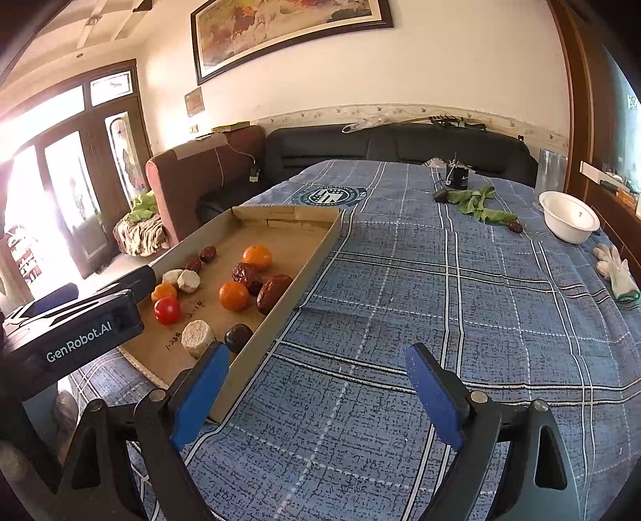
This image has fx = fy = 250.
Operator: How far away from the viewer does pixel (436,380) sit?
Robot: 7.6 cm
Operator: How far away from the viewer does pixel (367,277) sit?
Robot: 27.2 cm
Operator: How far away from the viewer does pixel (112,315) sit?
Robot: 8.2 cm
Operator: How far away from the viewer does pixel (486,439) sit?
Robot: 4.5 cm
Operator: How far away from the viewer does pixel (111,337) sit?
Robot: 8.3 cm
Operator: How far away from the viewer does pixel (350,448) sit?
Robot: 13.1 cm
